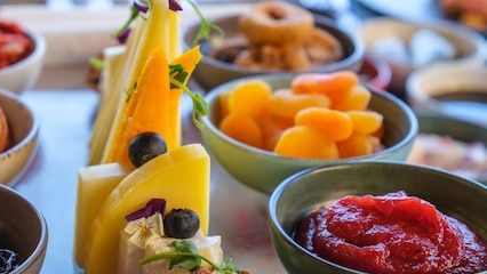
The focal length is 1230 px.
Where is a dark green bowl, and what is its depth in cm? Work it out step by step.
Pixel: (284, 167)
Edge pixels: (208, 148), (416, 128)
Apparent size = sqrt((416 - 208)^2 + (148 - 128)^2) = 209 px
Physical size: about 10.4 cm
Depth = focal length * physical size / apparent size = 1230 * 10.4 / 209 = 61.2 cm
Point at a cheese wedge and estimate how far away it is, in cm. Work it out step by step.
Pixel: (135, 193)
Edge pixels: (85, 260), (206, 152)
Apparent size = sqrt((206 - 85)^2 + (260 - 152)^2) = 162 px
Physical size: about 6.9 cm
Depth = focal length * physical size / apparent size = 1230 * 6.9 / 162 = 52.4 cm
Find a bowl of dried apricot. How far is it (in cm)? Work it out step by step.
Pixel: (302, 126)
Edge pixels: (201, 130), (416, 119)
Apparent size = sqrt((416 - 201)^2 + (130 - 119)^2) = 215 px
Physical size: about 10.9 cm
Depth = focal length * physical size / apparent size = 1230 * 10.9 / 215 = 62.4 cm
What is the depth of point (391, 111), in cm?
64.4
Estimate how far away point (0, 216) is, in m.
0.55
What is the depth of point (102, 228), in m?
0.53
